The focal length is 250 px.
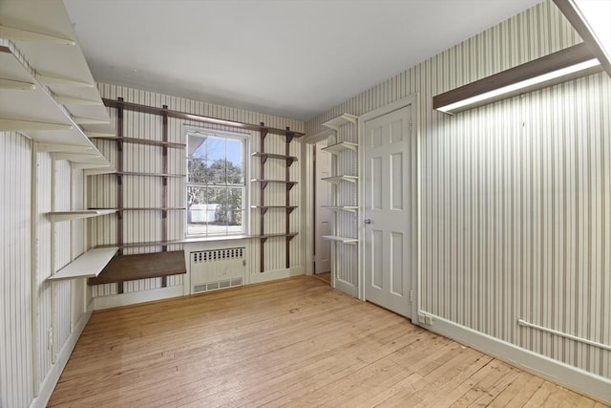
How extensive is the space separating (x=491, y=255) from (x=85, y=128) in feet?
13.3

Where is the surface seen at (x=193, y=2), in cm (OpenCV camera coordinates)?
(-85, -153, 193)

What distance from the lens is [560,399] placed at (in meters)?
1.68

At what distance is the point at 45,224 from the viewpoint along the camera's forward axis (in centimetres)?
178

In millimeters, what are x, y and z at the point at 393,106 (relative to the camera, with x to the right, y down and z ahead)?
(1045, -1152, 3014)

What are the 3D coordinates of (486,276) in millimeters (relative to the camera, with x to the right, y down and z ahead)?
(1579, 633, 2223)

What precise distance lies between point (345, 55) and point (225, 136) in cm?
224

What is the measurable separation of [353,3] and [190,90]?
7.87 ft

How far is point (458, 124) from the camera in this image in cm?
241

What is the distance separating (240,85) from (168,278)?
2771mm

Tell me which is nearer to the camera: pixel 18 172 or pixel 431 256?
pixel 18 172

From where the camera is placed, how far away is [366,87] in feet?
11.0

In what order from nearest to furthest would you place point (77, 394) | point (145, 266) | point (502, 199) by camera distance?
point (77, 394) < point (502, 199) < point (145, 266)

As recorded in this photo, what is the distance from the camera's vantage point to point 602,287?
1.68 metres

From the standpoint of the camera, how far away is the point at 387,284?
10.3 feet

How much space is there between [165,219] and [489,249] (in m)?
3.79

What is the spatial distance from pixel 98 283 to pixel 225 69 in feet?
9.03

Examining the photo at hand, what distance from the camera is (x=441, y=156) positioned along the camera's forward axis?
2551 mm

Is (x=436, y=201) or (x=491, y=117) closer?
(x=491, y=117)

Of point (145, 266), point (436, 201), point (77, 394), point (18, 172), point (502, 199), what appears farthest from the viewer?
point (145, 266)

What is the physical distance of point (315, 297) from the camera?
3.54 meters

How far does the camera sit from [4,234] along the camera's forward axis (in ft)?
4.19

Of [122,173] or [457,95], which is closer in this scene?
[457,95]
